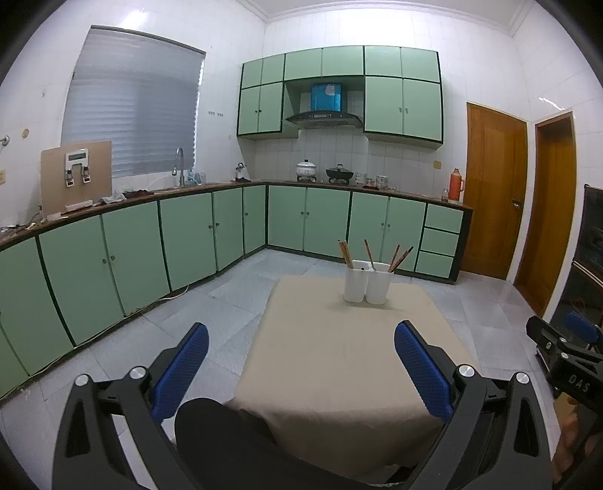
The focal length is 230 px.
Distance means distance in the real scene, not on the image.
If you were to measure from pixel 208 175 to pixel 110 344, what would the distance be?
198.2 cm

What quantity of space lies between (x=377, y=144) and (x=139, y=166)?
248.9 centimetres

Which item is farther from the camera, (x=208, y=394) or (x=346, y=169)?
(x=346, y=169)

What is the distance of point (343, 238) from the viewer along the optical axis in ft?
7.657

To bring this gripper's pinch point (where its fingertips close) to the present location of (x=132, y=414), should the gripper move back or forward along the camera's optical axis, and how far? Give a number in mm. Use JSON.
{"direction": "back", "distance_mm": 83}

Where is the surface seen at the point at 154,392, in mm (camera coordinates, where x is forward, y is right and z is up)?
(64, -56, -52)

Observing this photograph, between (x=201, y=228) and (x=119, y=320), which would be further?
(x=201, y=228)

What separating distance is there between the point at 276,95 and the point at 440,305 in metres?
2.742

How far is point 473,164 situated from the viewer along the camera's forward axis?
1930 mm

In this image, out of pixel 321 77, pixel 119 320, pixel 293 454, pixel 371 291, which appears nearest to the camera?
pixel 293 454

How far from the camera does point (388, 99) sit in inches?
68.95

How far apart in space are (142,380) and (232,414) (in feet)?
1.247

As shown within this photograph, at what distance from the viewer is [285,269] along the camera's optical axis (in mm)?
2232

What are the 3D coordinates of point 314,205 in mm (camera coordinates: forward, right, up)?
(2346, 140, 524)

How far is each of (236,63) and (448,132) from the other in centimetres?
271.3

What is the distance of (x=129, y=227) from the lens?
3.751 feet

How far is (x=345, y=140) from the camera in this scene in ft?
8.159

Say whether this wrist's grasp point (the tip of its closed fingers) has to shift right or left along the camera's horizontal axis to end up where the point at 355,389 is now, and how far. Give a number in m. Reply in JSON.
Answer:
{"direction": "right", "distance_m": 0.113}

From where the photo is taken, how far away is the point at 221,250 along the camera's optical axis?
6.528ft

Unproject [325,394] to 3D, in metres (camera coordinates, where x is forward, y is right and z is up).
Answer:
(0.405, 0.049, -0.277)

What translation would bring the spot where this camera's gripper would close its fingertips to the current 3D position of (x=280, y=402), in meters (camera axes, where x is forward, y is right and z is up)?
(0.251, -0.039, -0.247)

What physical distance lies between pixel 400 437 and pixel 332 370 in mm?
229

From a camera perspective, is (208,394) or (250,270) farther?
(250,270)

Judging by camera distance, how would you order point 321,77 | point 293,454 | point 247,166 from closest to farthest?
point 293,454 < point 321,77 < point 247,166

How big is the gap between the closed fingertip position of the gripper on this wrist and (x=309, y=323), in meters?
0.525

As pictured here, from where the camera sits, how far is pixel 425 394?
0.079m

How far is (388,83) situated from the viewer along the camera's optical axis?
1682 mm
